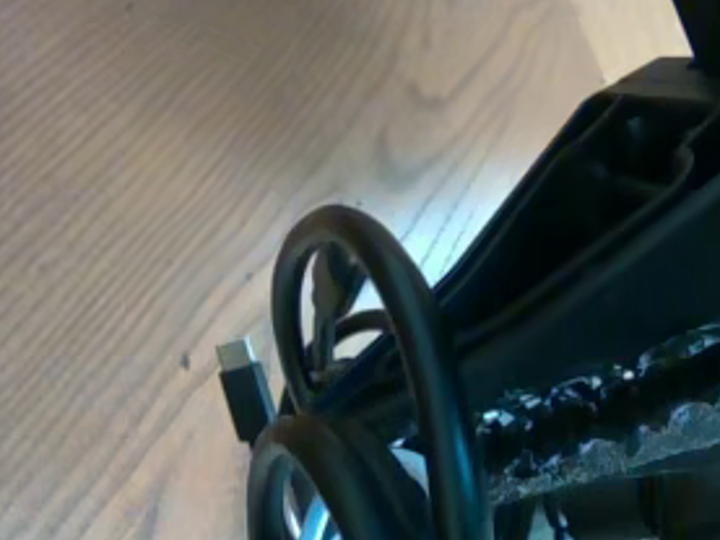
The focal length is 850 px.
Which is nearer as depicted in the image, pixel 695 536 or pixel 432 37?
pixel 695 536

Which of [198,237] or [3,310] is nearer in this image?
[3,310]

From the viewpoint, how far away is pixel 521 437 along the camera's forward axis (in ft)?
0.352

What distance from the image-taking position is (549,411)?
0.107 meters

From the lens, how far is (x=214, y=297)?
36.4 cm

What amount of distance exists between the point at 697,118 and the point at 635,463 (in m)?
0.046

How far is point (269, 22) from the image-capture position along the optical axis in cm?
44.7

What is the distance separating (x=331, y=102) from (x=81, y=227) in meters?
0.192

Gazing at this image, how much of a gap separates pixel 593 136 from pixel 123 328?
232 mm

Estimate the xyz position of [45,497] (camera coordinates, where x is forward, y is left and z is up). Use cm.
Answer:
(28.0, 10.0, -7.3)

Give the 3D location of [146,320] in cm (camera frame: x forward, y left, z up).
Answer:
(33.2, 7.9, -2.0)

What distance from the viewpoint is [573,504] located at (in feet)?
1.616

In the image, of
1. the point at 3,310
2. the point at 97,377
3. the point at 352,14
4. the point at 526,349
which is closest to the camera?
the point at 526,349

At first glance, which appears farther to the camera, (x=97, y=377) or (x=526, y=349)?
(x=97, y=377)

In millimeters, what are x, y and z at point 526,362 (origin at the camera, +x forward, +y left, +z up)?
(102, -21, -11)

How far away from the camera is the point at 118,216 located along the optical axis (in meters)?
0.336

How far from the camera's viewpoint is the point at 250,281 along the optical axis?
385 millimetres

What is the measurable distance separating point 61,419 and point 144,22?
17.5cm

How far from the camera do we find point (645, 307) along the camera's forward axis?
98mm

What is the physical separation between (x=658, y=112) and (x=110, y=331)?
244mm

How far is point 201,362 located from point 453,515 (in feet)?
0.927

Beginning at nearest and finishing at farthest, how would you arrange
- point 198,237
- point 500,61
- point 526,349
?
1. point 526,349
2. point 198,237
3. point 500,61

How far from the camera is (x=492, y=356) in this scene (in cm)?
10.4
